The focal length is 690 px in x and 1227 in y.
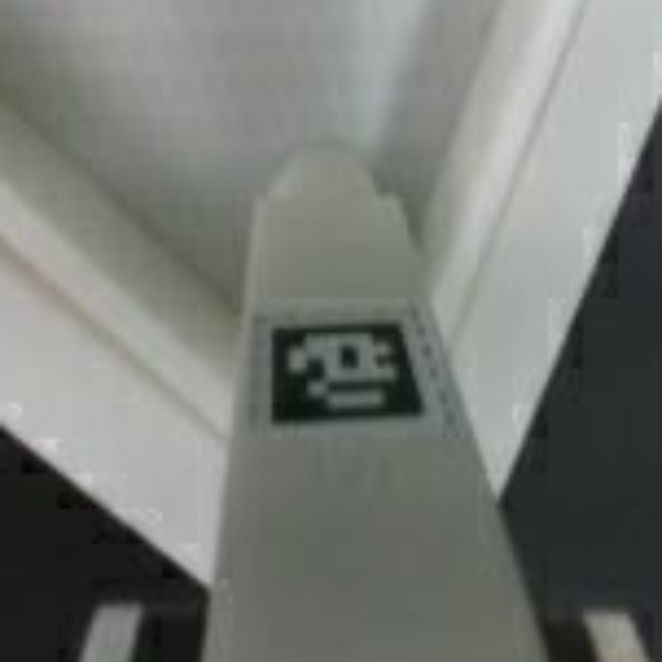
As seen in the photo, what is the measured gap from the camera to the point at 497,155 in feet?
0.494

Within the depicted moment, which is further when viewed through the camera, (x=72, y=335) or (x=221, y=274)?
(x=221, y=274)

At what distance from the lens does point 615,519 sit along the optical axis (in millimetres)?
203

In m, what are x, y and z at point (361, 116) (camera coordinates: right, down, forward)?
(0.008, -0.031, 0.174)

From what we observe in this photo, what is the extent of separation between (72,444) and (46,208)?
3.1 centimetres

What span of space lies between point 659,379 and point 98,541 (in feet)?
0.521

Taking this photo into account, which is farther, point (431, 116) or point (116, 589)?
point (116, 589)

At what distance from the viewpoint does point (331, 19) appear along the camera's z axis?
169 mm

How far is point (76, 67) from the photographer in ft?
0.553

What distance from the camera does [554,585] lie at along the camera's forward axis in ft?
0.676

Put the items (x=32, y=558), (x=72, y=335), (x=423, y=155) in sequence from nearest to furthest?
1. (x=72, y=335)
2. (x=423, y=155)
3. (x=32, y=558)

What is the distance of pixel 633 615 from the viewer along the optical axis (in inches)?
8.25

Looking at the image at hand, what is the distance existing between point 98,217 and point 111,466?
3.4 cm

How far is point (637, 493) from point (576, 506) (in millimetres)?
17

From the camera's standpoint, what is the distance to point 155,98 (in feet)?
0.561

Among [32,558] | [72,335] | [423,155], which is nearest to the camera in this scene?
[72,335]

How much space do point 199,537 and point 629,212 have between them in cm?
12.0

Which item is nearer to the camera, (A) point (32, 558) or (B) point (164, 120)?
(B) point (164, 120)

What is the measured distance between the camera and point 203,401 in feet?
0.529

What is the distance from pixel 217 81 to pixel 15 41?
4.9 cm

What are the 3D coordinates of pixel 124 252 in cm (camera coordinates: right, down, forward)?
(-5.0, -1.1, 16.5)

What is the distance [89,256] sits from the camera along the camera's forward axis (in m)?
0.155

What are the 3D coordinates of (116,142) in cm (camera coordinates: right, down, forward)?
(-5.4, -2.7, 17.3)
